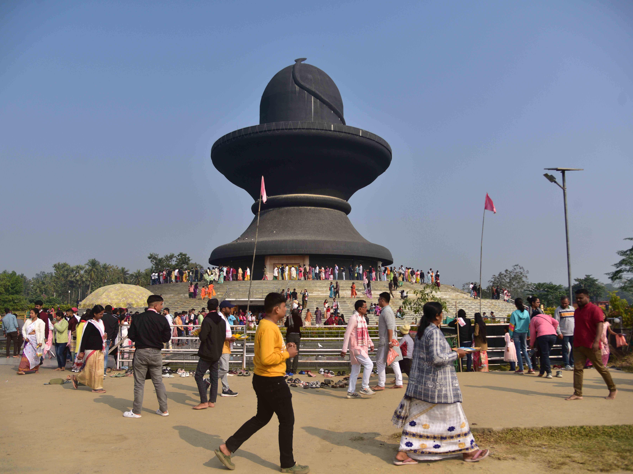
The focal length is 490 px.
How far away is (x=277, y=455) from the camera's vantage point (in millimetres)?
4605

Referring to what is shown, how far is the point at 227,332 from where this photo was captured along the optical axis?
742cm

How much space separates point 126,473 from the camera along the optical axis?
4002mm

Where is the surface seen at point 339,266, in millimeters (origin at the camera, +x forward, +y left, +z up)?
(31555, -1472, -1901)

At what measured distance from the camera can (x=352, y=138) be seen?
108 ft

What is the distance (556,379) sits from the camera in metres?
8.40

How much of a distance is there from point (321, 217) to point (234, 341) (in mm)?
24233

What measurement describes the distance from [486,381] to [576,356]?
5.95 feet

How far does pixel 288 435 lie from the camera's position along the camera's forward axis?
4.13 m

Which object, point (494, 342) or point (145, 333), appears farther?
point (494, 342)

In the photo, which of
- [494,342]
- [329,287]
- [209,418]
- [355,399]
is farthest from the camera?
[329,287]

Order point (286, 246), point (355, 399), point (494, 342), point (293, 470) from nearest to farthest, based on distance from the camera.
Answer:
point (293, 470) → point (355, 399) → point (494, 342) → point (286, 246)

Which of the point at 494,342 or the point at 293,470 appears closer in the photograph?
the point at 293,470

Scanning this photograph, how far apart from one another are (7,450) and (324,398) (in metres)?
4.06

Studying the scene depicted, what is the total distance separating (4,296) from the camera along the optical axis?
161ft

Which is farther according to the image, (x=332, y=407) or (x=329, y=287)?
(x=329, y=287)

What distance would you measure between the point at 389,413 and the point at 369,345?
1.51 metres

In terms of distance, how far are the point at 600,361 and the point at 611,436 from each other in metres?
2.11

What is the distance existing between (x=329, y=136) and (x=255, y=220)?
7.64 m

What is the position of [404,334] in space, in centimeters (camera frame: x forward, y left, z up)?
(878, -159, -177)

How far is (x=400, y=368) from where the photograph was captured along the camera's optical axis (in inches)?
358

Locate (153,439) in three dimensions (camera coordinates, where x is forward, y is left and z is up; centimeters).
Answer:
(503, 170, -211)

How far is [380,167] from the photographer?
36.6 meters
